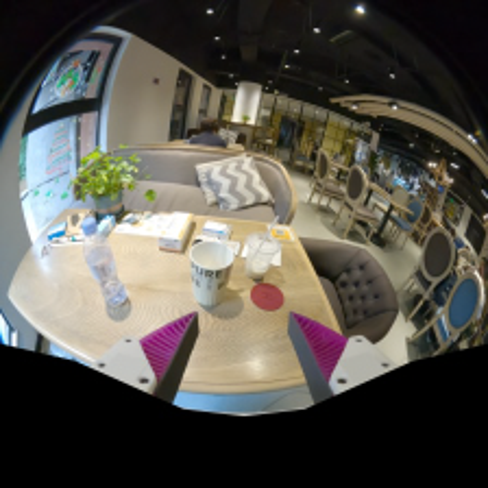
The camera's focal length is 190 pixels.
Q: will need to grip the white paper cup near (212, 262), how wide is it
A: 7.4 centimeters
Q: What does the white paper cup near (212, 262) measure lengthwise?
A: 14.3 centimeters
